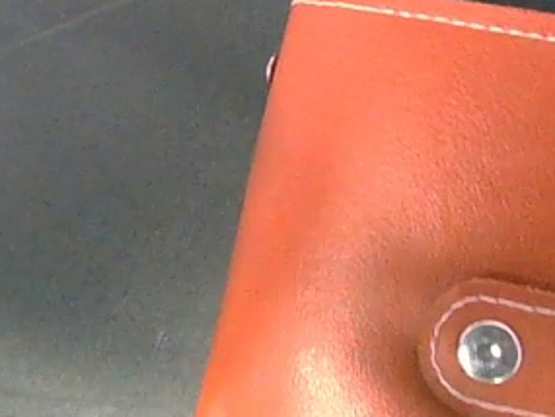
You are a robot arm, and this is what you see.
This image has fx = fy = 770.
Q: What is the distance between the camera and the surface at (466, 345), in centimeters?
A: It's roughly 11.5 centimeters from the lens.
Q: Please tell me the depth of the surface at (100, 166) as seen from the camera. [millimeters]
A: The camera is 173 millimeters from the surface at (100, 166).
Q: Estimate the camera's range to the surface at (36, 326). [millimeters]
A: That's 181 millimeters.
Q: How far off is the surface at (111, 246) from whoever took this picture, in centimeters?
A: I'd estimate 17.2 centimeters.
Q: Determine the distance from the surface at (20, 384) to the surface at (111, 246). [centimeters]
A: Roughly 4.3 centimeters.
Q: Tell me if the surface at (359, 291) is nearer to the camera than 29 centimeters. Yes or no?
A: Yes.
